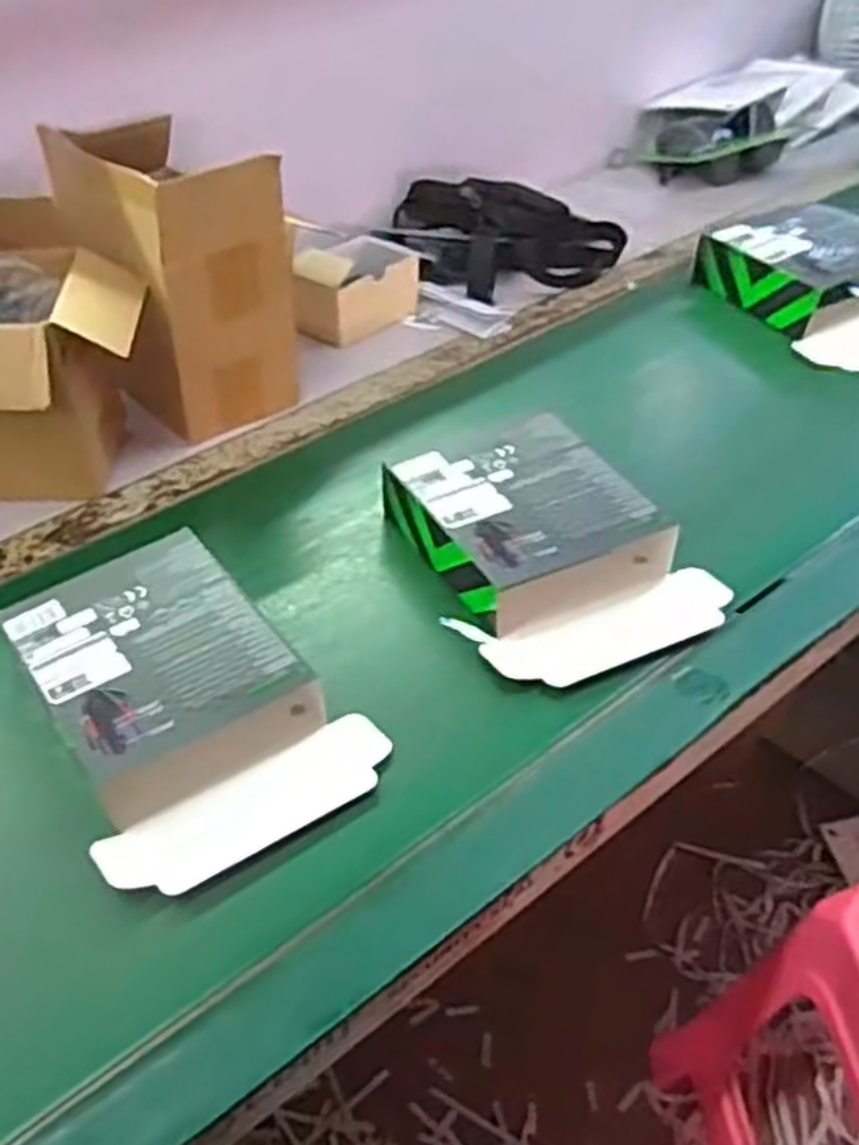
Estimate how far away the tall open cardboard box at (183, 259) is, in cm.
90.0
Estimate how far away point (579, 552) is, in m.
0.698
